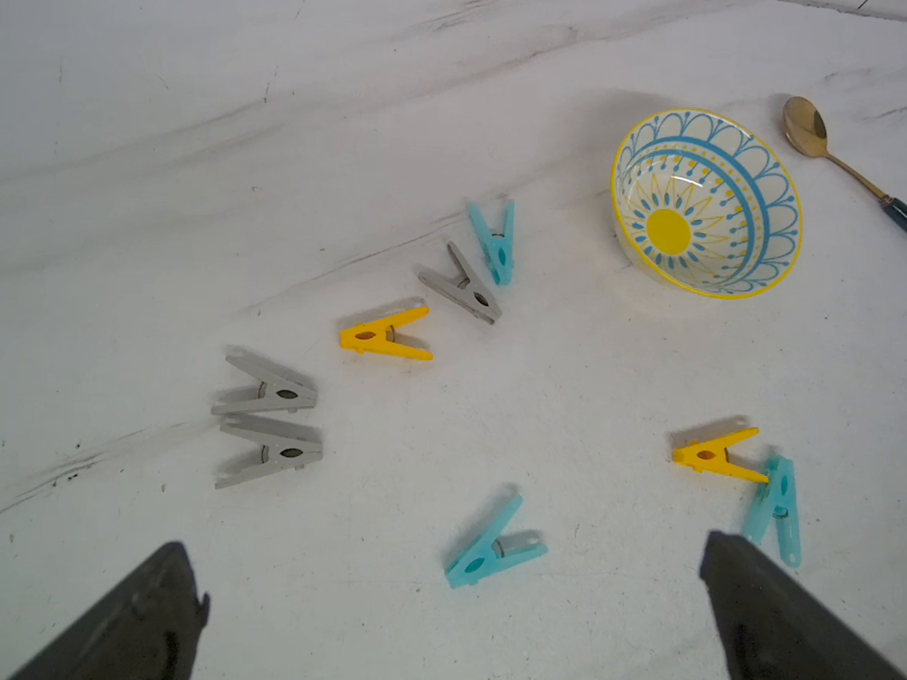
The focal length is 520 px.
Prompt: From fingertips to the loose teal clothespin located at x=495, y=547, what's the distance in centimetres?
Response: 21.0 centimeters

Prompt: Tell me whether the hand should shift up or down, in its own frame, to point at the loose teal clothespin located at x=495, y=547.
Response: down

